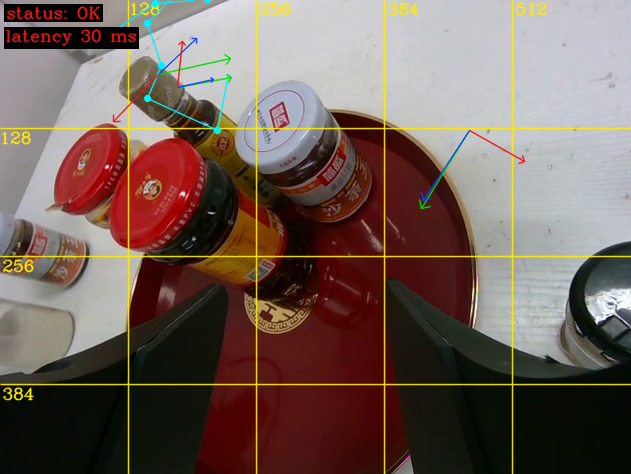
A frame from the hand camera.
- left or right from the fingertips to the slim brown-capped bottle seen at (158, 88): left
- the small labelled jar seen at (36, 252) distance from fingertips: 40 cm
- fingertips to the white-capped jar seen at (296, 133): 11 cm
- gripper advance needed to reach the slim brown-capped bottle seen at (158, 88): 13 cm
